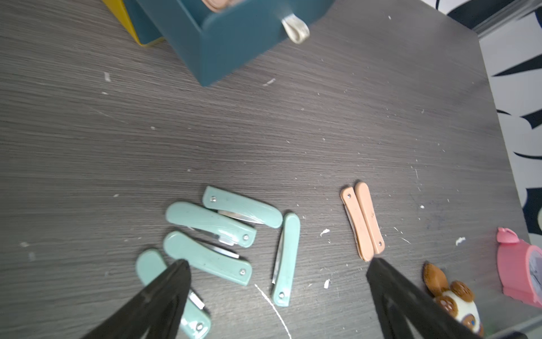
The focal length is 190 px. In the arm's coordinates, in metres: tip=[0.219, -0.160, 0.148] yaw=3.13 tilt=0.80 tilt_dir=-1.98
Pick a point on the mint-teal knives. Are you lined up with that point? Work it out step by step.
Mint-teal knives: pixel (209, 223)
Going straight down, the gripper lands at: (232, 241)
Error right in the image ≈ -0.025 m
Error up in the image ≈ 0.018 m
Image right, in the arm's axes = (cos(yaw), sin(yaw)) = (cos(3.13), sin(3.13)) = (-1.000, 0.012)
Image up, in the arm's axes = (-sin(yaw), cos(yaw)) = (-0.012, -1.000)
Move = error right × image right + error up × image up = -0.025 × (-1.000, 0.012) + 0.018 × (-0.012, -1.000) = (0.025, -0.018) m
New position = tip + move = (0.219, -0.160) + (0.025, -0.018) = (0.244, -0.178) m
Distance to move = √(0.025² + (-0.018)²) = 0.031 m
Lined up (within 0.02 m)? 0.031 ≥ 0.02, so no
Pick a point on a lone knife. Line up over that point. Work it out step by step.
Lone knife: pixel (285, 257)
Going straight down, the gripper lands at: (232, 241)
Error right in the image ≈ 0.065 m
Error up in the image ≈ -0.020 m
Image right, in the arm's axes = (cos(yaw), sin(yaw)) = (cos(3.13), sin(3.13)) = (-1.000, 0.012)
Image up, in the arm's axes = (-sin(yaw), cos(yaw)) = (-0.012, -1.000)
Move = error right × image right + error up × image up = 0.065 × (-1.000, 0.012) + (-0.020) × (-0.012, -1.000) = (-0.065, 0.021) m
New position = tip + move = (0.219, -0.160) + (-0.065, 0.021) = (0.154, -0.139) m
Distance to move = √((-0.065)² + 0.021²) = 0.068 m
Lined up already (within 0.02 m)? 0.068 ≥ 0.02, so no
